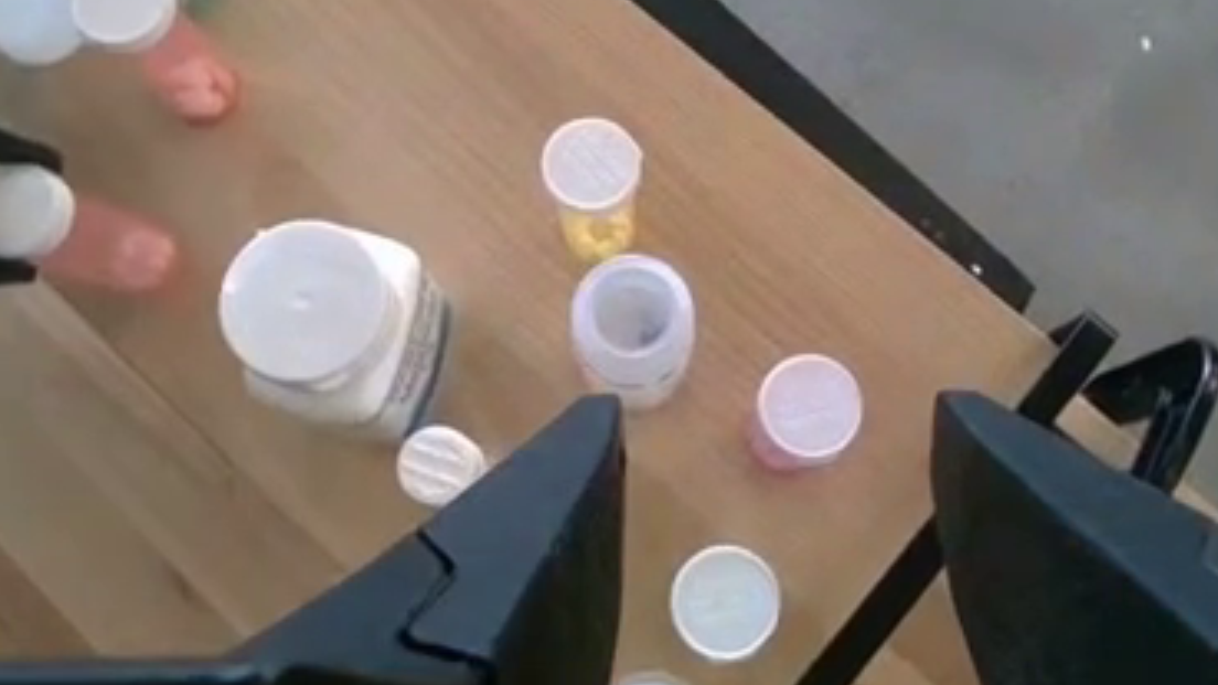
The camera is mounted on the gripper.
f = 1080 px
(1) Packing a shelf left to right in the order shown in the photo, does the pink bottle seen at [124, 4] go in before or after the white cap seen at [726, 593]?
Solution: before
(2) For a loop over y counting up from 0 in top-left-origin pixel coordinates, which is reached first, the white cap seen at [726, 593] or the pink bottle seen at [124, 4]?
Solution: the pink bottle
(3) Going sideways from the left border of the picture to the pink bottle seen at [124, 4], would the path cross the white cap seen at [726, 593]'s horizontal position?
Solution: no
